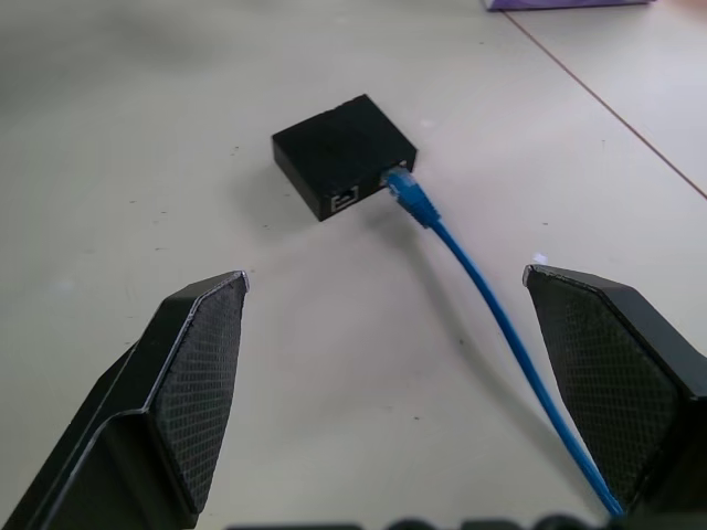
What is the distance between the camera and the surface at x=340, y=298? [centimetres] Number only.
18.7
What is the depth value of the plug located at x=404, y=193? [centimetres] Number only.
19.6
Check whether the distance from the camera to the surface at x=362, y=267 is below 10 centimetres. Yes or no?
No
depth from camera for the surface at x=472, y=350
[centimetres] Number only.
18.0
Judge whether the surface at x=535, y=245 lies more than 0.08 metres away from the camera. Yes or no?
Yes
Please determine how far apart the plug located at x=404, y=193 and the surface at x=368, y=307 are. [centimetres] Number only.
5.4
